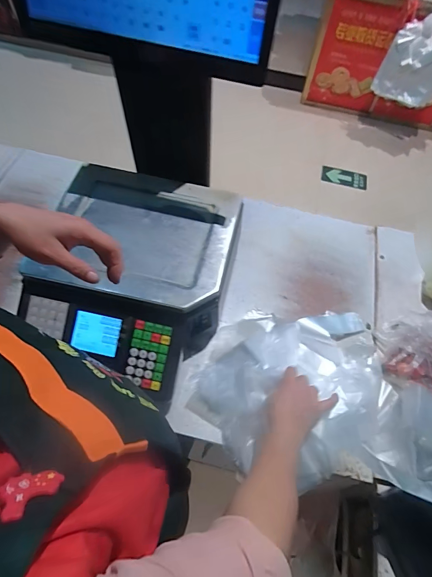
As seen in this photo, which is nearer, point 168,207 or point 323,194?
point 168,207

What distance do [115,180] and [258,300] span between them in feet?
1.294

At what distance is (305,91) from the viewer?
2.272m

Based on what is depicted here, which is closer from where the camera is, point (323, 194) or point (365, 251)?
point (365, 251)

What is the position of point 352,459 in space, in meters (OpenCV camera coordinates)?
(0.251, 0.316, 0.597)

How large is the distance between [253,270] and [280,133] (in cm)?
157.6

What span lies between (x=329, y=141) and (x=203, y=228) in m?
1.803

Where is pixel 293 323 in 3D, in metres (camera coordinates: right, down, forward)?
(0.165, 0.076, 0.702)

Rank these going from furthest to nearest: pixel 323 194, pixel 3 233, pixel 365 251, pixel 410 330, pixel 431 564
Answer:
pixel 323 194
pixel 365 251
pixel 410 330
pixel 431 564
pixel 3 233

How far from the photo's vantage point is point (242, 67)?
489 millimetres

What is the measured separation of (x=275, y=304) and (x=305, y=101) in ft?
6.675

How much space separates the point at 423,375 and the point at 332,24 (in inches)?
77.84

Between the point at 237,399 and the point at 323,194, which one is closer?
the point at 237,399

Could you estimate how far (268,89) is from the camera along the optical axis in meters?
2.244

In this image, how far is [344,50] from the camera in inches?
77.39

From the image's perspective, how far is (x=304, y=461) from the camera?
0.551 meters

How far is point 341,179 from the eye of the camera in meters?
2.025

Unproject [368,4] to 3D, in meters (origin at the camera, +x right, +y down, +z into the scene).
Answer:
(0.751, -1.385, 1.697)

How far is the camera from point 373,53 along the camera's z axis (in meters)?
1.923

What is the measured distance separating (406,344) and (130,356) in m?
0.551

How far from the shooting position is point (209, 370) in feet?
2.072

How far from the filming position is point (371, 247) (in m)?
0.836

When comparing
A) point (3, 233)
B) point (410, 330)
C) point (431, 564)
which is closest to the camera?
point (3, 233)
